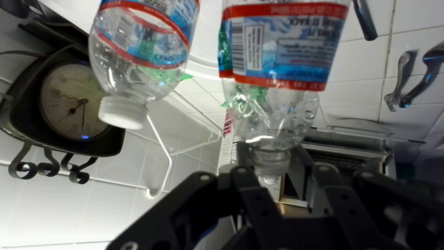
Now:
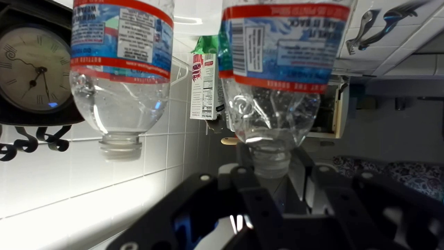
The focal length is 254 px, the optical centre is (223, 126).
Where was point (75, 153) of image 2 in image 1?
[93, 193]
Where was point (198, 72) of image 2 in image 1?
[229, 128]
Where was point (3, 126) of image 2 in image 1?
[33, 147]
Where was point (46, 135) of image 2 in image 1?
[70, 164]
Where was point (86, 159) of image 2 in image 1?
[103, 203]
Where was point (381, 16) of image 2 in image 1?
[419, 59]
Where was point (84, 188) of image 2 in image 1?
[93, 234]
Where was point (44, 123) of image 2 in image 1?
[71, 148]
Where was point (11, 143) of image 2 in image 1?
[36, 163]
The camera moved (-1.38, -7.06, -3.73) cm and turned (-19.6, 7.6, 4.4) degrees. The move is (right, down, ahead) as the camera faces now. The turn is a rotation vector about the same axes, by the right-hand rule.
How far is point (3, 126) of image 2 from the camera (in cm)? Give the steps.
In image 1: (33, 147)
Lens distortion: small
With the camera's turn undone = (33, 147) rotated by (19.6, -7.6, -4.4) degrees = (-32, 74)
Shift in y = 74 - 126 = -52 px
Pixels from centre = 74 - 126 = -52 px
Depth = (focal length · move down - pixels from centre · move ahead) / shift = (254 · (-7.06) - (-52) · (-3.73)) / (-52) = (-1793.24 - 193.96) / (-52) = -1987.2 / (-52) = 38.2 cm
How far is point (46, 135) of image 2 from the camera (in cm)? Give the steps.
In image 1: (70, 164)
Lens distortion: small
With the camera's turn undone = (70, 164) rotated by (19.6, -7.6, -4.4) degrees = (20, 90)
Shift in y = 90 - 135 = -45 px
Pixels from centre = 90 - 126 = -36 px
Depth = (focal length · move down - pixels from centre · move ahead) / shift = (254 · (-7.06) - (-36) · (-3.73)) / (-45) = (-1793.24 - 134.28) / (-45) = -1927.52 / (-45) = 42.8 cm
